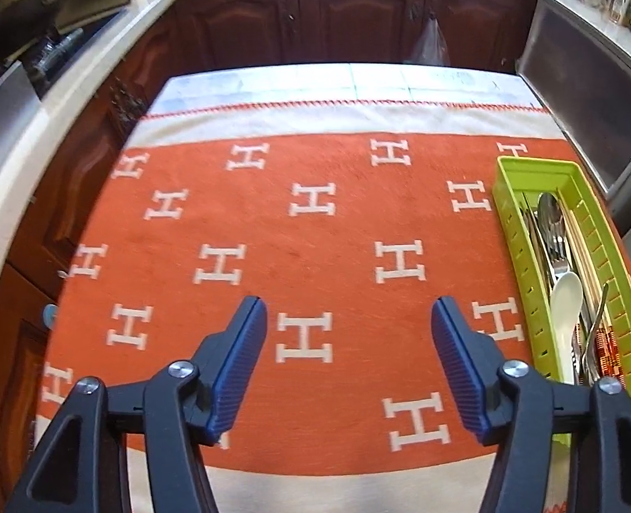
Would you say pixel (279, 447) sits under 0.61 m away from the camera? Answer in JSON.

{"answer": true}

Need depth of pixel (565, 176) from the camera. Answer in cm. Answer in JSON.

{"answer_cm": 32.9}

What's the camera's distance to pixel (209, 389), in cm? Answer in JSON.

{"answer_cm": 7.9}

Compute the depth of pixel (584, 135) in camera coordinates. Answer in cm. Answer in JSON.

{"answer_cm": 65.9}

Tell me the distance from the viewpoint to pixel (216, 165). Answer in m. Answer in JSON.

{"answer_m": 0.405}

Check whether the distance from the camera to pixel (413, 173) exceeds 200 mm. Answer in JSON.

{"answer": true}

